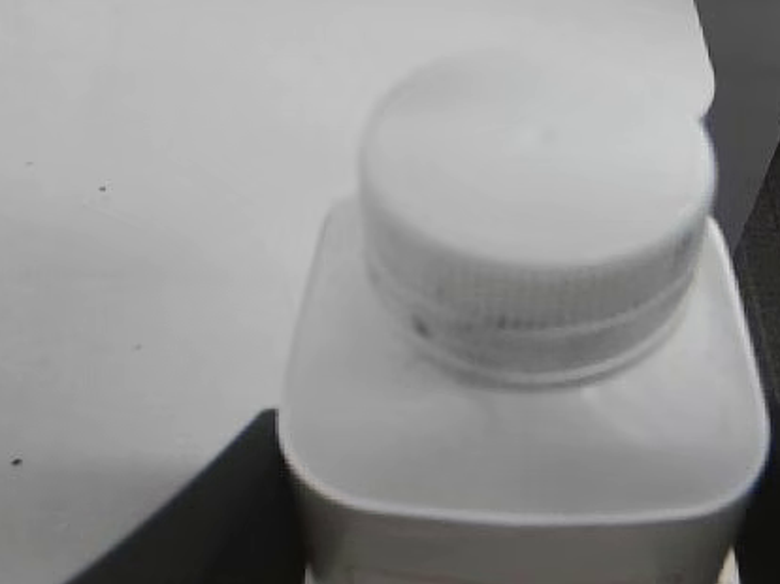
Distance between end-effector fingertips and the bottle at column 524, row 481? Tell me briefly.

Close to 2.3 cm.

